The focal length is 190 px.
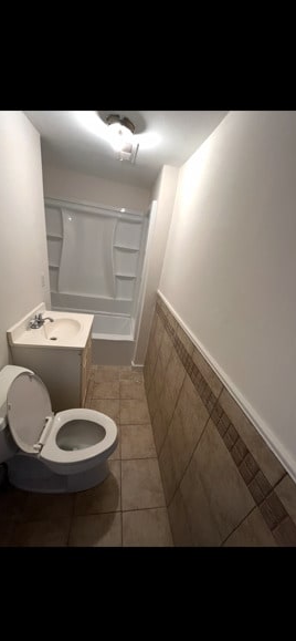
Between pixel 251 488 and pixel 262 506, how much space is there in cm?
4

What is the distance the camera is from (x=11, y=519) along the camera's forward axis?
90 cm

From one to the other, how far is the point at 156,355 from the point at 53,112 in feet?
5.73

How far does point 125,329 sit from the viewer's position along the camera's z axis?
8.89 feet

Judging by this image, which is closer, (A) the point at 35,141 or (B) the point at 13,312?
(B) the point at 13,312

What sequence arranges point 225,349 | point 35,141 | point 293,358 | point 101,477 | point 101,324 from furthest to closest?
point 101,324, point 35,141, point 101,477, point 225,349, point 293,358

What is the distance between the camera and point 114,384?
1932mm

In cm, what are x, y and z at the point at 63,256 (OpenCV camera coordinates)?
(-113, -84, 249)

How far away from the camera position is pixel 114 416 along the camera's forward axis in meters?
1.59

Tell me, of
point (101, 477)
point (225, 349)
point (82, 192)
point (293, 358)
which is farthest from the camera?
point (82, 192)

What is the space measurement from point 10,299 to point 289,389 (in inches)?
51.8

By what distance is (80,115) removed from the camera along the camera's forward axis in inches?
44.8

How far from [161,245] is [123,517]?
1.99 metres

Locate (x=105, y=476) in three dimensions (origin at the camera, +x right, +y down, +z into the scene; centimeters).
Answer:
(-27, 98, 112)

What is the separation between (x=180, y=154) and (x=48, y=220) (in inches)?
66.3

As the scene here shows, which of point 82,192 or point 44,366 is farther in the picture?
point 82,192

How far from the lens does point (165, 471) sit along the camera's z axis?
1126mm

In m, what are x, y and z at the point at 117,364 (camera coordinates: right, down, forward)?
(-0.37, 0.54, 2.22)

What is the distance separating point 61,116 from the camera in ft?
3.81

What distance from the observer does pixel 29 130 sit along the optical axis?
1.22 meters

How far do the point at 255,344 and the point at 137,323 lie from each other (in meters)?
1.59

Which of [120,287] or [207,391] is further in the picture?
[120,287]

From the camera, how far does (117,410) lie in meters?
1.66
